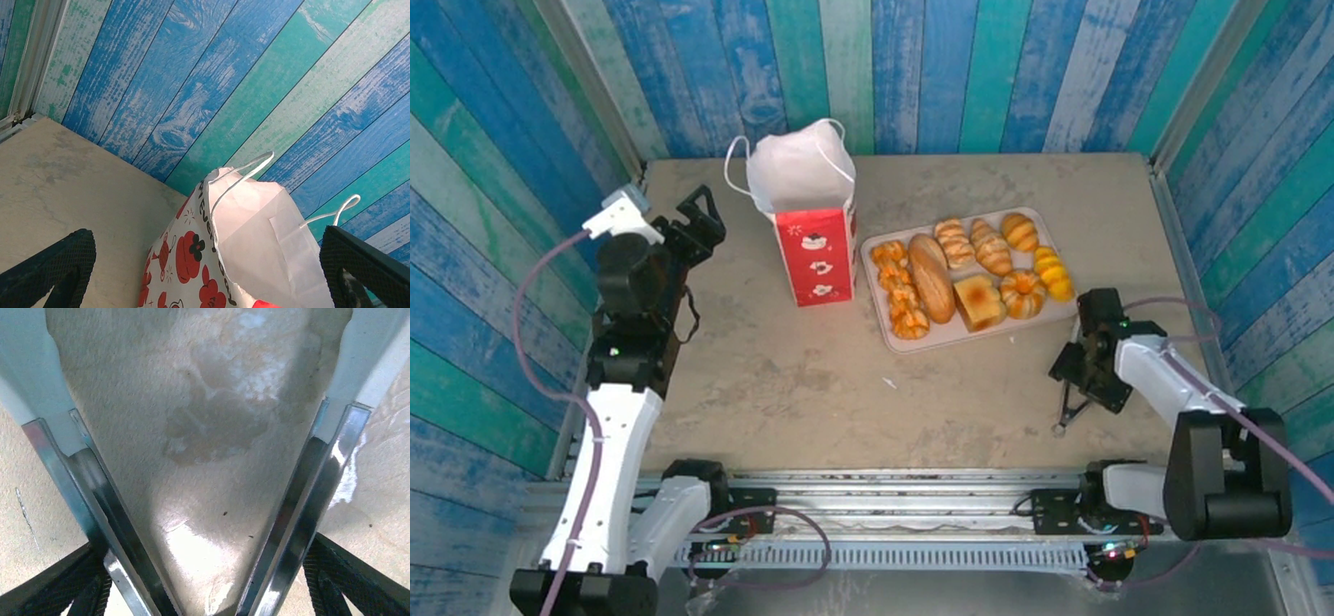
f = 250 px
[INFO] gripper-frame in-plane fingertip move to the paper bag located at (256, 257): Right: 7.7 cm, down: 24.9 cm
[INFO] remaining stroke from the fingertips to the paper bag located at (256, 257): 20.5 cm
